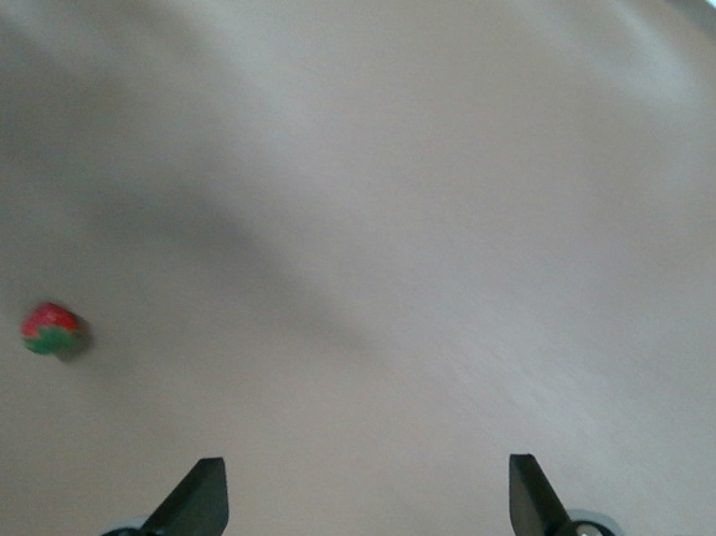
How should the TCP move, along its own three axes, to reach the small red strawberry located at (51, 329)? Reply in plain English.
In gripper coordinates, the offset from the fingertips to the small red strawberry located at (51, 329) is 8.8 in left, 0.5 in up and 6.4 in forward.
